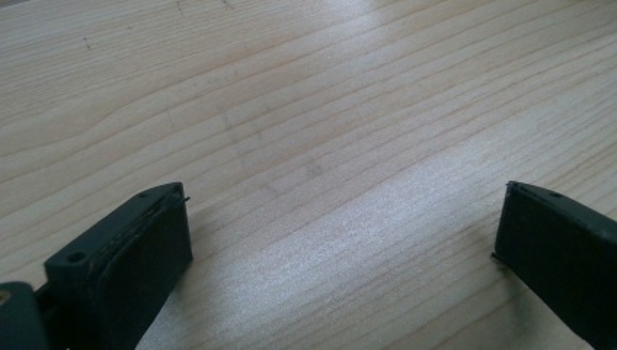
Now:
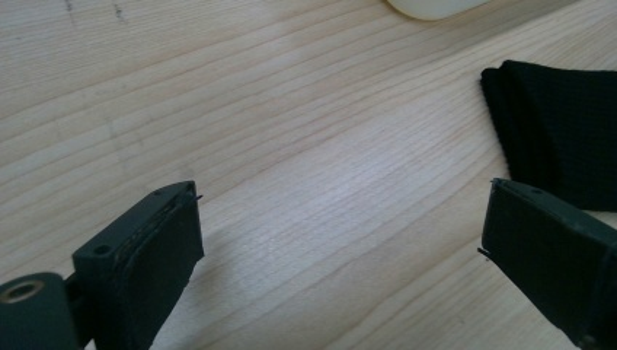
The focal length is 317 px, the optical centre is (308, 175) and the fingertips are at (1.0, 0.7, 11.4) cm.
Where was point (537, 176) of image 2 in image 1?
out of view
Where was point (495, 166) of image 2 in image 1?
out of view
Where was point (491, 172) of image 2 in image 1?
out of view
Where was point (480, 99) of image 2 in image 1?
out of view
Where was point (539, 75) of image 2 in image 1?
out of view
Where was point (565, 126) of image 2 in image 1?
out of view
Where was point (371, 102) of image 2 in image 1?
[522, 90]
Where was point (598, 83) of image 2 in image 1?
out of view
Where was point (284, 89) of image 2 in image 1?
[414, 75]
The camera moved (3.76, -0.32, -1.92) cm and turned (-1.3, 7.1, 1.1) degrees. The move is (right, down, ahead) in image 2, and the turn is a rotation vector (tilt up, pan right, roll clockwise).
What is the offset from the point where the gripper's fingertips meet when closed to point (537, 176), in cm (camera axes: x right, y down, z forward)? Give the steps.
Same point in image 1: out of view, so can't triangulate
Depth ≈ 13.8 cm
Right of the camera = (x − centre x) × depth ÷ focal length = (537 − 308) × 13.8 ÷ 317 = 10.0 cm
Down from the camera = (y − centre y) × depth ÷ focal length = (176 − 175) × 13.8 ÷ 317 = 0.0 cm
Offset = (right, down, depth) − fingertips = (10.0, 0.0, 13.8) − (1.0, 0.7, 11.4) = (9.0, -0.7, 2.4) cm
Between the fingers? no
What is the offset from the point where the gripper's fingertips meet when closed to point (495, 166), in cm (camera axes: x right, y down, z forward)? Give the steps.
Same point in image 1: out of view, so can't triangulate
Depth ≈ 14.2 cm
Right of the camera = (x − centre x) × depth ÷ focal length = (495 − 308) × 14.2 ÷ 317 = 8.4 cm
Down from the camera = (y − centre y) × depth ÷ focal length = (166 − 175) × 14.2 ÷ 317 = -0.4 cm
Offset = (right, down, depth) − fingertips = (8.4, -0.4, 14.2) − (1.0, 0.7, 11.4) = (7.4, -1.1, 2.8) cm
Between the fingers? no
